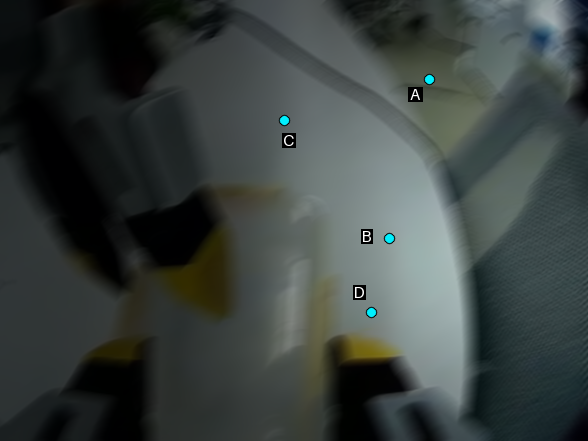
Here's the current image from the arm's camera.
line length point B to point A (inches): 98
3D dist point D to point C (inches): 10
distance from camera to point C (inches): 12
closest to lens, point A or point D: point D
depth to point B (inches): 9
